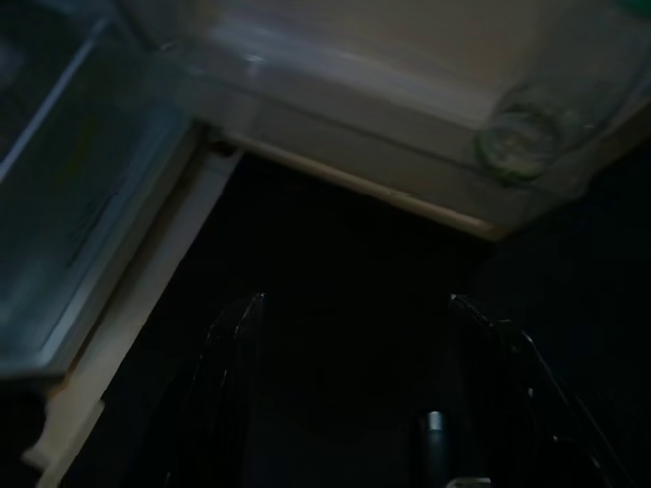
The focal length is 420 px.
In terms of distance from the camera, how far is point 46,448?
61.0 centimetres

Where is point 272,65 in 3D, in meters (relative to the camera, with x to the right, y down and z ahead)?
(-0.046, -0.145, 0.339)

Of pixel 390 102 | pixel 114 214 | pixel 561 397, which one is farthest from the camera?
pixel 114 214

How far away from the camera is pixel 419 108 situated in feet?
0.98

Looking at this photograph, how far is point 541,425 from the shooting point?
0.07m

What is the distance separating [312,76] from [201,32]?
107mm

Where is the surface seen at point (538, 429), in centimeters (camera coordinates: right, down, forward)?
(3.4, 3.1, 6.7)

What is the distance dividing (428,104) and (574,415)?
0.864ft

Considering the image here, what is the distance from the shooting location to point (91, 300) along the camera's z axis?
61.7cm

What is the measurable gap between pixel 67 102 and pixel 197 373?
405 mm

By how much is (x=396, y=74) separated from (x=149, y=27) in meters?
0.23

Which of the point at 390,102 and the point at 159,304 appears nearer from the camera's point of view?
the point at 390,102

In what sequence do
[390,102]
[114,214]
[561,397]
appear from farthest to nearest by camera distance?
[114,214]
[390,102]
[561,397]

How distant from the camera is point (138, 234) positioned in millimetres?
629

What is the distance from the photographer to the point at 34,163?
1.270 feet

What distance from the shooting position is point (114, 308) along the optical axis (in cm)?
65.4

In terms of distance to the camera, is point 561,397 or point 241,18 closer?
point 561,397

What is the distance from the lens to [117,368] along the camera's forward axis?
632 mm

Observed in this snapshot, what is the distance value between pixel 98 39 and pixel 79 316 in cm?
41.6

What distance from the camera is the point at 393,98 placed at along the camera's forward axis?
305 millimetres

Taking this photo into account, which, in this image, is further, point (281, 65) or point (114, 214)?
point (114, 214)

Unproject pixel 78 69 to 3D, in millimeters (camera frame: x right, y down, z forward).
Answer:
(-222, -153, 367)

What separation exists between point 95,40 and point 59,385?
1.720 feet
